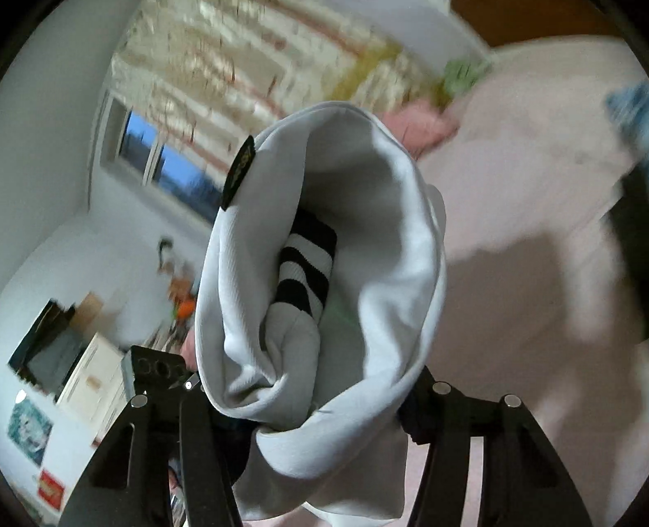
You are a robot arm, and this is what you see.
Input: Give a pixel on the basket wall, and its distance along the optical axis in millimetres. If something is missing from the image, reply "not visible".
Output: not visible
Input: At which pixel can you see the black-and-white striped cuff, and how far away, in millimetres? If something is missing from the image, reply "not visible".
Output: column 305, row 267, 102 millimetres
